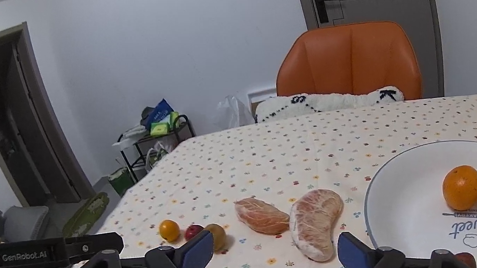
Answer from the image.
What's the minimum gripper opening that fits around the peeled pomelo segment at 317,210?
4.1 centimeters
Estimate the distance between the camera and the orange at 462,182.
18.9 centimeters
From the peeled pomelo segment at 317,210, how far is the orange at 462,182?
14.3 centimeters
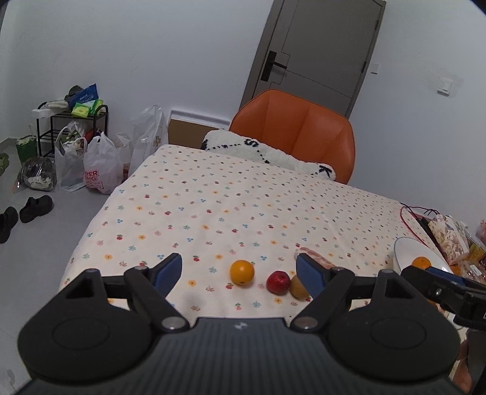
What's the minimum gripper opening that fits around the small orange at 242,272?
2.4 centimeters
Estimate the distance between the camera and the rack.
136.0 centimeters
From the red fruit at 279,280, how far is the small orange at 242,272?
3.9 centimeters
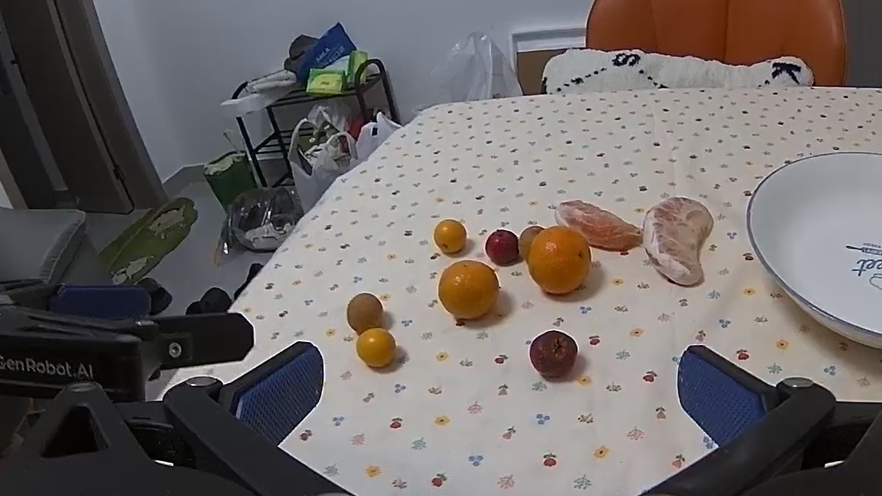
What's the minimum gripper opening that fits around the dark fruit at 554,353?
2.6 centimeters
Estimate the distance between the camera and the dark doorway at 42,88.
223.7 centimeters
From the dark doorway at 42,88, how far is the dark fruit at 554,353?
329.3 centimeters
